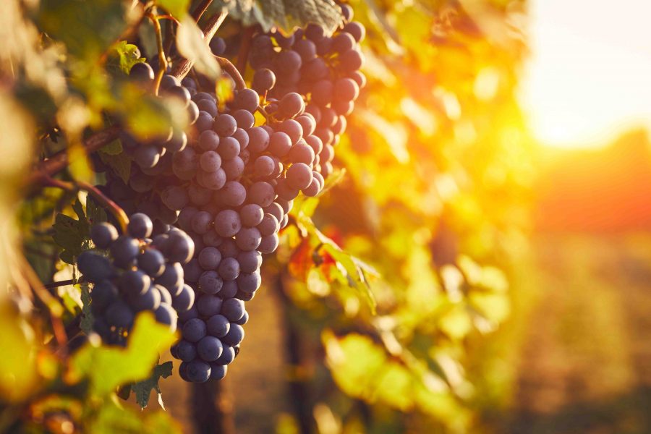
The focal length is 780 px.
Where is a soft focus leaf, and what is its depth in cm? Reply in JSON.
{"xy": [122, 359], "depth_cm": 36.2}
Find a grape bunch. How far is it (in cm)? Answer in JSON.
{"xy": [135, 275], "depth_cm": 38.6}
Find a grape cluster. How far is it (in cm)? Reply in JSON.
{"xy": [239, 176], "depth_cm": 46.0}
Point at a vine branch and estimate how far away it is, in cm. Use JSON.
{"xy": [63, 155], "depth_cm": 40.1}
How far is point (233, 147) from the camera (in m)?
0.447
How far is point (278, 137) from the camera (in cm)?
46.9
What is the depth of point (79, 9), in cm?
35.5
